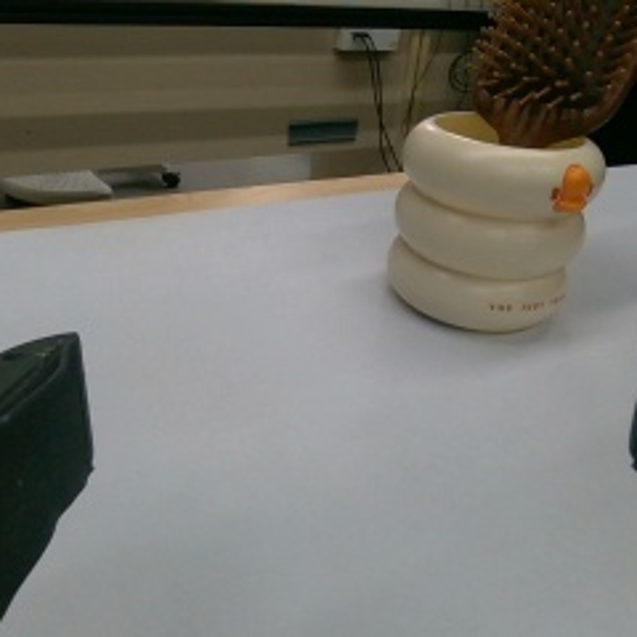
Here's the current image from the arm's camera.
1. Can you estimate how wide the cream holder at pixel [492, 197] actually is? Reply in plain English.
The width across the cream holder at pixel [492, 197] works out to 10 centimeters.
